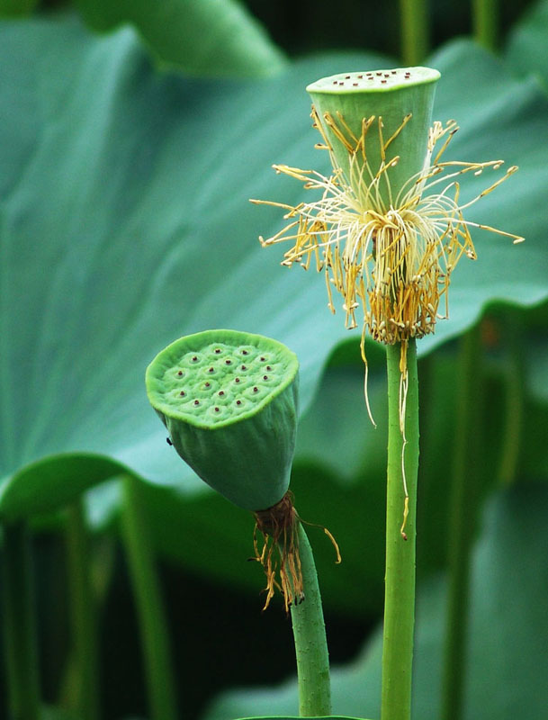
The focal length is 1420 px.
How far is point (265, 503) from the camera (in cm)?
65.7
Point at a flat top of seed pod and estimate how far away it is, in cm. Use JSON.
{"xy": [218, 377], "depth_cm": 65.3}
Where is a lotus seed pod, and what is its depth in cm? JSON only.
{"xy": [230, 411], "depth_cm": 63.3}
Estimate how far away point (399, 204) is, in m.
0.664
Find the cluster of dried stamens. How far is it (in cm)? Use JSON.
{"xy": [384, 231], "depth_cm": 66.6}
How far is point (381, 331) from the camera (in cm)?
64.9
